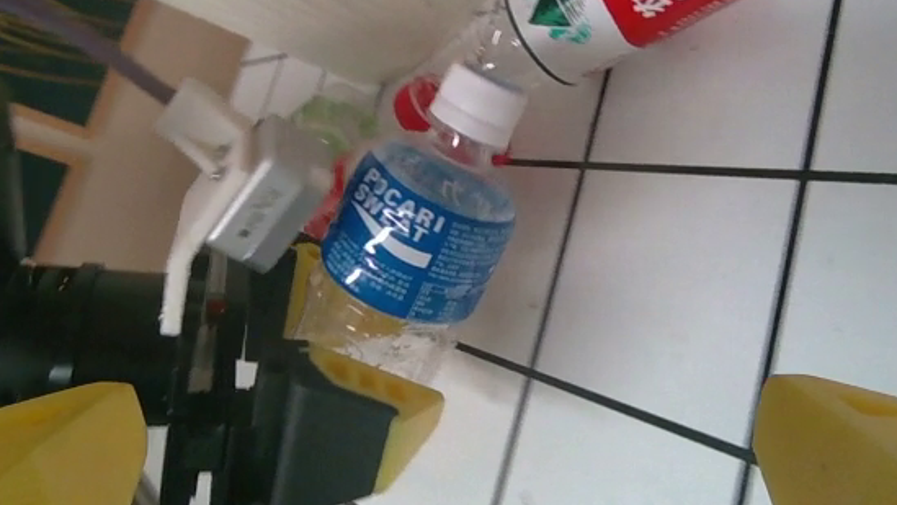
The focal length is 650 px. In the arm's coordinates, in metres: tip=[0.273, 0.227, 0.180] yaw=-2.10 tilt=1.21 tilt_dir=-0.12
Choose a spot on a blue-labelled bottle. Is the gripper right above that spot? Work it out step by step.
Blue-labelled bottle: at (410, 242)
Spot straight below the gripper: (861, 497)
Offset right in the picture ~ -0.079 m
Offset up in the picture ~ 0.077 m
Picture right, in the arm's axes = (cos(yaw), sin(yaw)) = (cos(-2.10), sin(-2.10)) = (-0.505, -0.863)
Picture up, in the arm's axes = (-sin(yaw), cos(yaw)) = (0.863, -0.505)
Move = offset right * picture right + offset up * picture up = -0.079 * (-0.505, -0.863) + 0.077 * (0.863, -0.505) = (0.106, 0.029) m
Goal = tip + move = (0.273, 0.227) + (0.106, 0.029) = (0.379, 0.256) m
Length of the move = sqrt(0.106**2 + 0.029**2) = 0.110 m
Lined up (within 0.02 m)? 0.110 >= 0.02, so no
